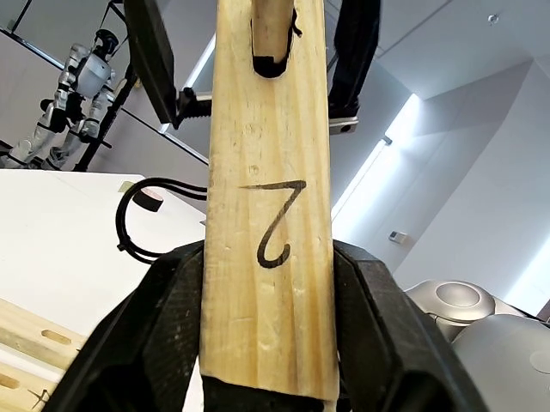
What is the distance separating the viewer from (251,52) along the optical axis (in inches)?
4.09

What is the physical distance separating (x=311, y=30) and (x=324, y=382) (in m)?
0.127

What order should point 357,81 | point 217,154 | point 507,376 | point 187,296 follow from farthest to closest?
point 507,376 → point 357,81 → point 217,154 → point 187,296

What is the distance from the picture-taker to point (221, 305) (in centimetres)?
8.1

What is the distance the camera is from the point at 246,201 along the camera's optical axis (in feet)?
0.294

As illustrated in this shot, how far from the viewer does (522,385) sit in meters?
0.178

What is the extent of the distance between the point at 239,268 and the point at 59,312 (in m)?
0.402

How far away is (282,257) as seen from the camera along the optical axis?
8.3 centimetres

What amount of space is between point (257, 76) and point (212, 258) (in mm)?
72

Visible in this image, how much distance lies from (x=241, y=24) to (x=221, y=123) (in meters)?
0.045

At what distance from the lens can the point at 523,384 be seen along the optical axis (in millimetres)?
178

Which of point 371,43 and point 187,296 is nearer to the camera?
point 187,296

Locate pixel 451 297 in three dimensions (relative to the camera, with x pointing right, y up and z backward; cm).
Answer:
(18.5, -7.6, -27.4)

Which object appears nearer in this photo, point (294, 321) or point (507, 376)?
point (294, 321)

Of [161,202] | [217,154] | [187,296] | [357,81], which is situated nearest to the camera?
[187,296]

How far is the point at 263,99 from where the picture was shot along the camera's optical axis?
3.89 inches

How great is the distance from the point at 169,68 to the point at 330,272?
113mm

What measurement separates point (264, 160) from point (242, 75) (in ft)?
0.122

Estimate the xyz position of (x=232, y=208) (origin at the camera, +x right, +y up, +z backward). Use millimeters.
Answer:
(-15, 6, -89)

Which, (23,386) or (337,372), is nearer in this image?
(337,372)

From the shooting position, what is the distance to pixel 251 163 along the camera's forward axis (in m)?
0.093

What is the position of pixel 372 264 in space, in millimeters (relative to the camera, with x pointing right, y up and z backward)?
(28, -11, -74)

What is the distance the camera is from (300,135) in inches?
3.74
